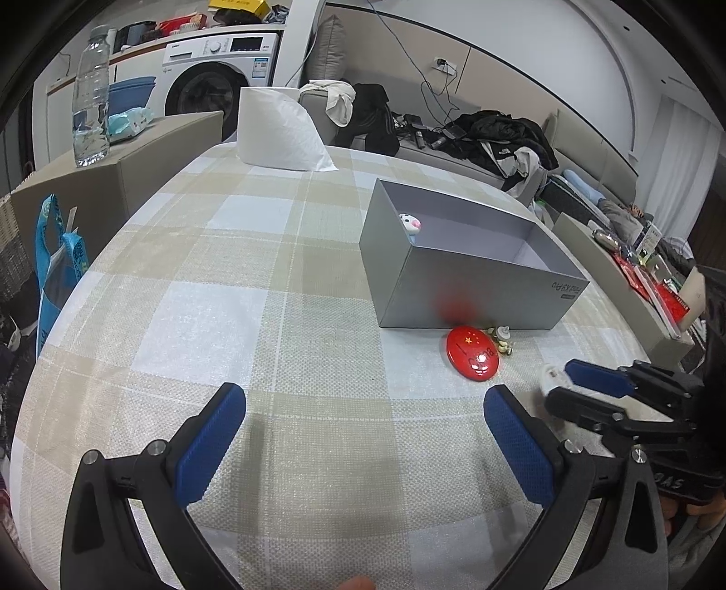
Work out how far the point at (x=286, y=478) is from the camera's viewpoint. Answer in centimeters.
Close to 10.2 centimeters.

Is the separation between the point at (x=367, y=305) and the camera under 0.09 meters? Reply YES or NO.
NO

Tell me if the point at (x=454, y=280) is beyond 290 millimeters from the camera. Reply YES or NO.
NO

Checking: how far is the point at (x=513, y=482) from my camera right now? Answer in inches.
The depth is 4.6 inches.

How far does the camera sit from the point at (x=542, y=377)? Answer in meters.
It's about 0.154 meters away.

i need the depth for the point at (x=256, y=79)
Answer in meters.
That's 0.885 meters.

